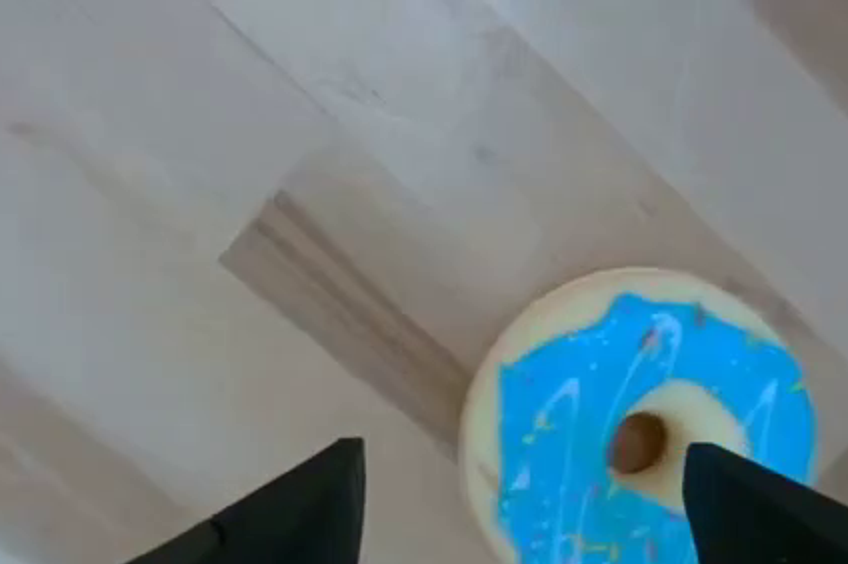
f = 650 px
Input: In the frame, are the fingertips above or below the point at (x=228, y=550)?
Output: Above
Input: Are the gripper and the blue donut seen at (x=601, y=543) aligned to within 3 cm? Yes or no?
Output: No
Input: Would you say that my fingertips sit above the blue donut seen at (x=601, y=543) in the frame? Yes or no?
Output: Yes
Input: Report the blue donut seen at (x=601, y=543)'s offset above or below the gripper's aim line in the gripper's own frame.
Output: 3.6 cm down
